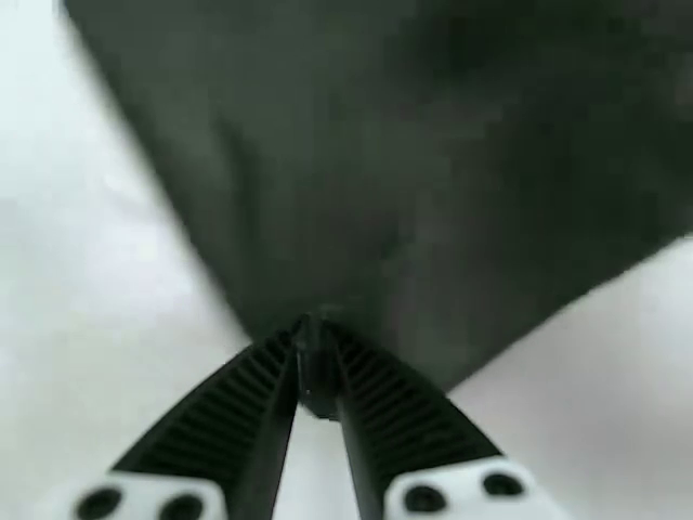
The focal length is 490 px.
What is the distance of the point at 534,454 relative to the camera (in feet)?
0.504

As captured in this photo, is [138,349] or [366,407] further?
[138,349]

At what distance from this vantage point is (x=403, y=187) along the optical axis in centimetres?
15.4

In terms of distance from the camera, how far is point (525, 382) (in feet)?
0.502

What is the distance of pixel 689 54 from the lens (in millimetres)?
145

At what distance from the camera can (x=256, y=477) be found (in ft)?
0.273

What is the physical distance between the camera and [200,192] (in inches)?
6.31

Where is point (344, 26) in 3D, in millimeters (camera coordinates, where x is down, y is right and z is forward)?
(-74, 0, 156)

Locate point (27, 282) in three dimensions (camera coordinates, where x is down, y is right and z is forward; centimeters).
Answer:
(0.7, -10.8, 16.6)

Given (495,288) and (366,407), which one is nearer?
(366,407)

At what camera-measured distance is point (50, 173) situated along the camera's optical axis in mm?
165

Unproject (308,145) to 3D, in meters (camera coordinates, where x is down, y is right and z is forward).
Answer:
(-0.037, -0.012, 0.156)

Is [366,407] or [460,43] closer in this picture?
[366,407]

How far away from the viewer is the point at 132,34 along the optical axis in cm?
16.1

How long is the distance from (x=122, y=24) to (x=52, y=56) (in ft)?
0.087

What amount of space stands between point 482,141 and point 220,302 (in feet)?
0.322

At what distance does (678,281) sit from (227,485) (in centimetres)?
14.1

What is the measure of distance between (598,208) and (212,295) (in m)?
0.124

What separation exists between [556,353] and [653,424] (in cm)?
3.6

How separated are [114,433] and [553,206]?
161mm

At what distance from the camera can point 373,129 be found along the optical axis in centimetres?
15.5
